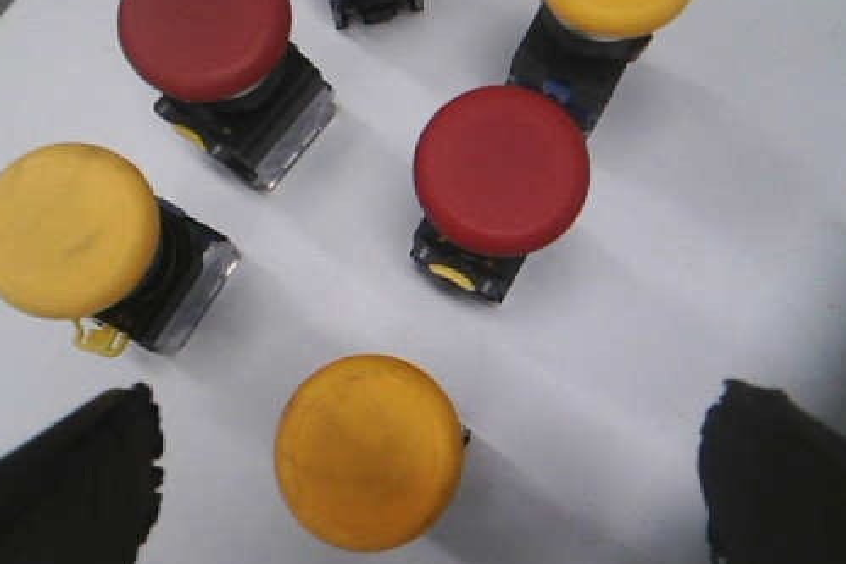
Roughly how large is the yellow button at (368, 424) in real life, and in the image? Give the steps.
Physical span ≈ 3.8 cm
Edge pixels: (368, 356), (368, 551)
Span in the image = 551 - 356 = 195 px
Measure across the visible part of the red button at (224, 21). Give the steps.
Physical span ≈ 3.7 cm
Edge pixels: (119, 21), (290, 21)
Span in the image = 290 - 119 = 171 px
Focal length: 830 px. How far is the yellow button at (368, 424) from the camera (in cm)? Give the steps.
Distance from the camera = focal length × physical span / span in the image = 830 × 3.8 / 195 = 16.2 cm
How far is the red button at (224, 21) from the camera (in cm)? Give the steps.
Distance from the camera = focal length × physical span / span in the image = 830 × 3.7 / 171 = 18.0 cm
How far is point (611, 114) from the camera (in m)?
0.260
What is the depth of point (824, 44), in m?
0.265
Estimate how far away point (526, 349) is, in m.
0.246
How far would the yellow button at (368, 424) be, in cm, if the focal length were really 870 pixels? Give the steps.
Distance from the camera = focal length × physical span / span in the image = 870 × 3.8 / 195 = 17.0 cm
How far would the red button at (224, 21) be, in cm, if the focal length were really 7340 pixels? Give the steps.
Distance from the camera = focal length × physical span / span in the image = 7340 × 3.7 / 171 = 158.8 cm
